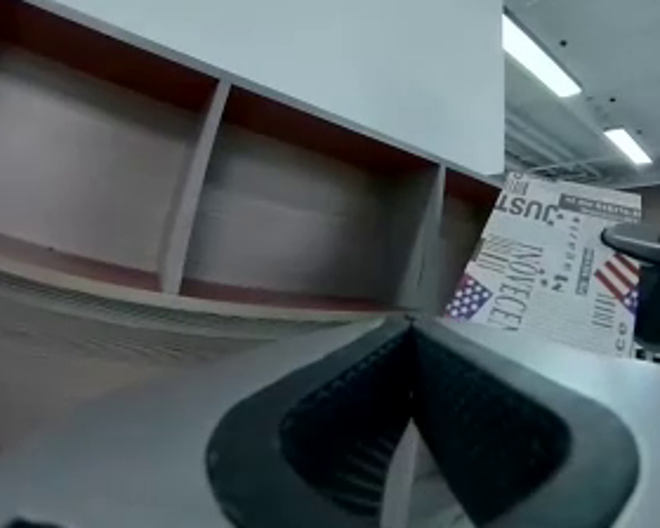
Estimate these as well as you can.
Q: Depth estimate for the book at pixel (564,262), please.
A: 0.321 meters
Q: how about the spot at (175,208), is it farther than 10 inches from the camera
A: yes
